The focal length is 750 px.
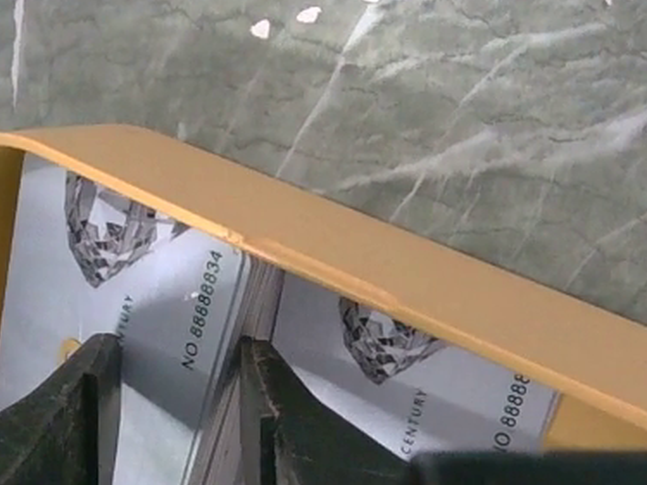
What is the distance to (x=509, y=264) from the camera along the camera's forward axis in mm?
144

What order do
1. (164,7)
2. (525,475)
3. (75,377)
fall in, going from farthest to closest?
(164,7) > (75,377) > (525,475)

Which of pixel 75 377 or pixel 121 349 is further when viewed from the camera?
pixel 121 349

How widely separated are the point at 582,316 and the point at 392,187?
4.2 centimetres

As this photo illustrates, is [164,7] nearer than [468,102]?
No

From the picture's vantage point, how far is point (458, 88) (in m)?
0.141

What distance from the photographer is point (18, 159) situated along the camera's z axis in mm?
151

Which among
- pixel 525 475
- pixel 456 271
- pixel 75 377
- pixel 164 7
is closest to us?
pixel 525 475

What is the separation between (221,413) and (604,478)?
118 mm

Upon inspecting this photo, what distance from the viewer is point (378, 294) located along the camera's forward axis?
113 millimetres

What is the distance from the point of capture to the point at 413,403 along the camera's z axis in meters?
0.148

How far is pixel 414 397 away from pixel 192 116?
3.01 inches

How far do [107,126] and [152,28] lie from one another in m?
0.025

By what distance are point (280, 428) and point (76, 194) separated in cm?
7.3

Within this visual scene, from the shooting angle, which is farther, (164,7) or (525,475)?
(164,7)

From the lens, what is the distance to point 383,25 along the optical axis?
0.144 meters

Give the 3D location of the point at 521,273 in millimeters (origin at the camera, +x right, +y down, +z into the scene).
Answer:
(35, 6, 143)

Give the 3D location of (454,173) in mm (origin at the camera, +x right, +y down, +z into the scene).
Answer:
(24, -13, 145)

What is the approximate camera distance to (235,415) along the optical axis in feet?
0.500

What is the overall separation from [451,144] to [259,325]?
0.163 feet

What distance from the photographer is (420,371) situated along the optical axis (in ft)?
0.481

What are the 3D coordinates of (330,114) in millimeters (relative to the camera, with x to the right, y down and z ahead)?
(1, -25, 152)

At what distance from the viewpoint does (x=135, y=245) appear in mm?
139
